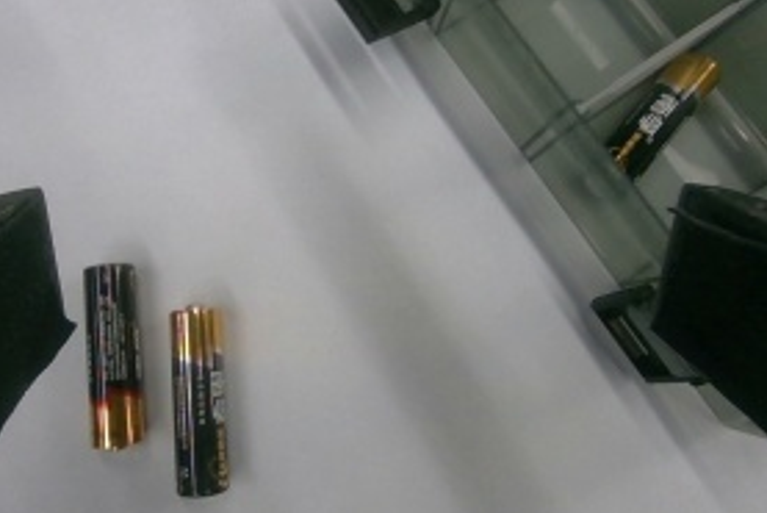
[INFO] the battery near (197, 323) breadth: 13 millimeters
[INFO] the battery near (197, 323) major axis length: 48 millimeters
